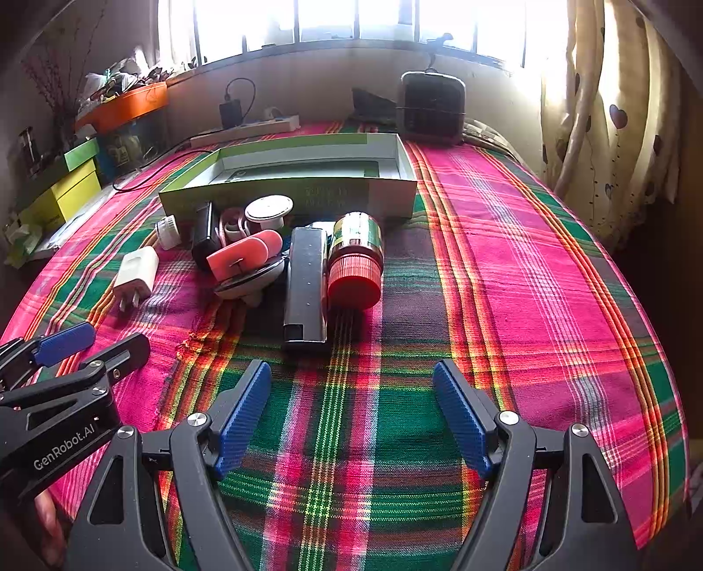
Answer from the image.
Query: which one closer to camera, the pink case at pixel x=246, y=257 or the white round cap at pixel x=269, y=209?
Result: the pink case
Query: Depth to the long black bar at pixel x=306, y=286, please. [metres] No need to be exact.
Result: approximately 0.14 metres
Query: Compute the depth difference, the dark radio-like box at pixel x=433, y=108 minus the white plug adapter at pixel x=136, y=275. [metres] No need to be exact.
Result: approximately 0.21 metres
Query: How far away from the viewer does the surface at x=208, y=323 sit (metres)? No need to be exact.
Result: approximately 0.14 metres
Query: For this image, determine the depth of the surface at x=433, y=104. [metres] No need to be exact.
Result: approximately 0.35 metres
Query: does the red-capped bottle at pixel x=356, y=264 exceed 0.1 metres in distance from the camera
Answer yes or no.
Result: yes
